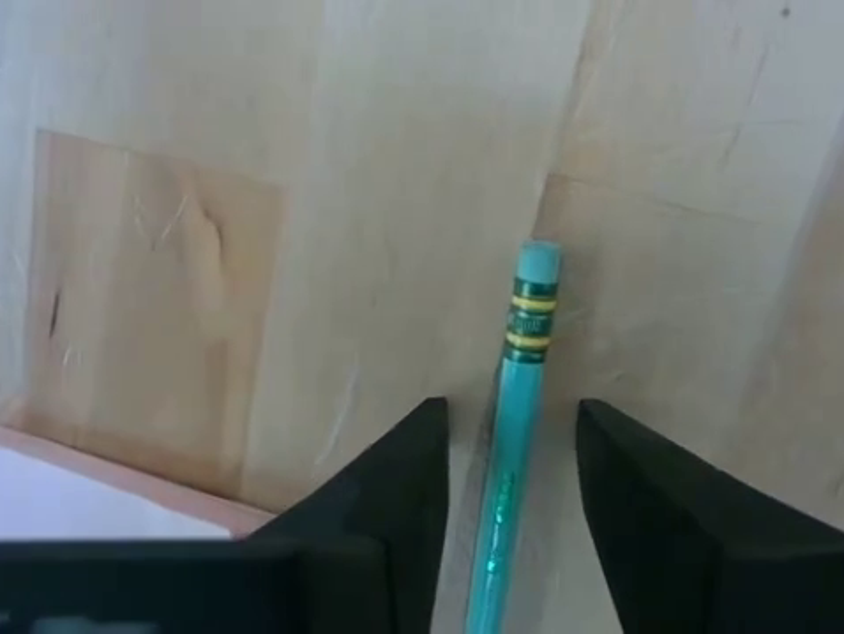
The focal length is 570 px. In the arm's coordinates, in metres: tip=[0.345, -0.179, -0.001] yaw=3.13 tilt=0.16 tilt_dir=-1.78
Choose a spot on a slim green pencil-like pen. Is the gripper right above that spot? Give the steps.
Slim green pencil-like pen: pixel (511, 460)
Going straight down, the gripper lands at: (513, 421)
Offset right in the picture ~ -0.001 m
Offset up in the picture ~ -0.008 m
Picture right, in the arm's axes = (cos(yaw), sin(yaw)) = (cos(3.13), sin(3.13)) = (-1.000, 0.012)
Picture up, in the arm's axes = (-sin(yaw), cos(yaw)) = (-0.012, -1.000)
Move = offset right * picture right + offset up * picture up = -0.001 * (-1.000, 0.012) + (-0.008) * (-0.012, -1.000) = (0.001, 0.008) m
Target = tip + move = (0.345, -0.179) + (0.001, 0.008) = (0.346, -0.171) m
Distance to move = sqrt(0.001**2 + 0.008**2) = 0.008 m
Lined up (within 0.02 m)? 0.008 < 0.02, so yes
